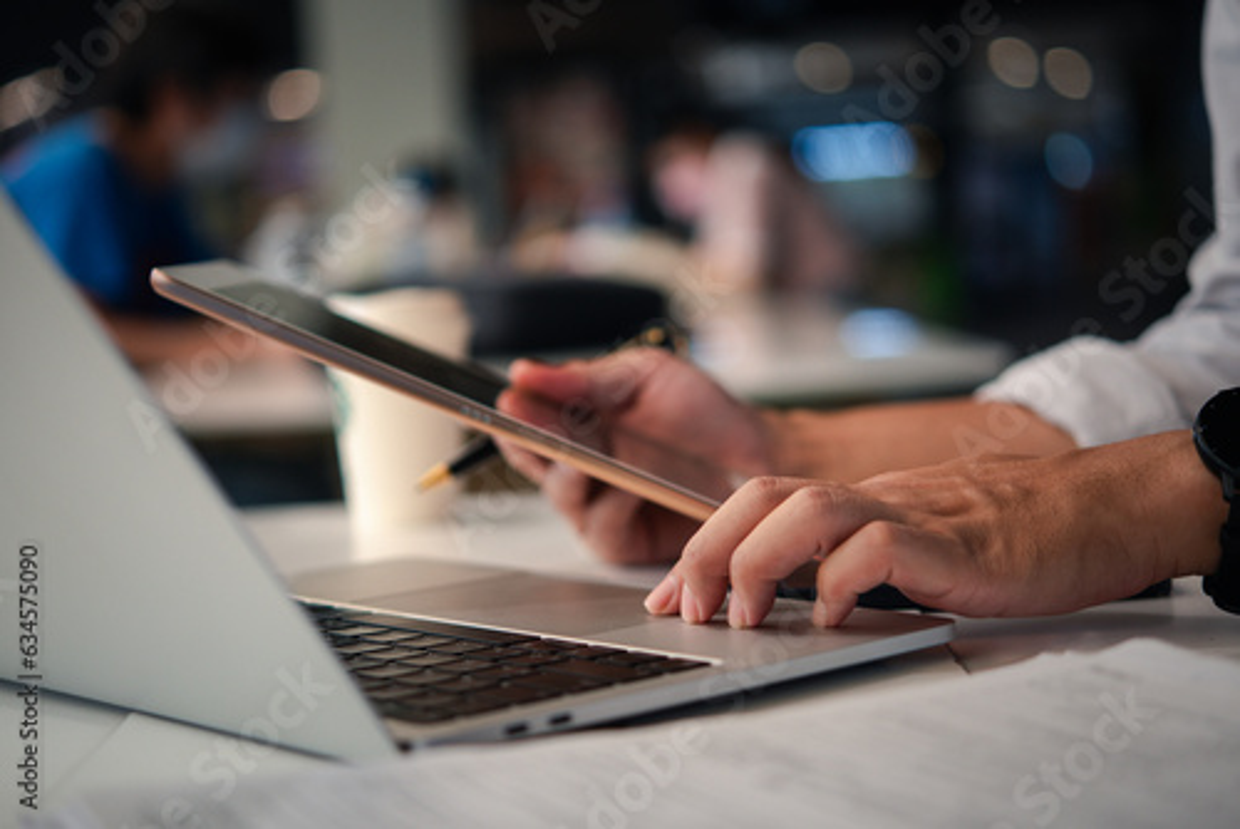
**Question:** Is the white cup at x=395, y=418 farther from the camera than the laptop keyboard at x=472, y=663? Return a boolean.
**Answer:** true

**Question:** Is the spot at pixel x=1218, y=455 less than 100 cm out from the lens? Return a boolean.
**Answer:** true

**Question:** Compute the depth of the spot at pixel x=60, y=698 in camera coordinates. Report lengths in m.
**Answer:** 0.642 m

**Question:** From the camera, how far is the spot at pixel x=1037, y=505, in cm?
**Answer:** 67.1 cm

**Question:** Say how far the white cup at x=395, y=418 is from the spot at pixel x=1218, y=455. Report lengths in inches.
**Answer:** 17.0 in

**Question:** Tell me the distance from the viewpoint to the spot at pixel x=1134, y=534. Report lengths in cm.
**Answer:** 67.6 cm

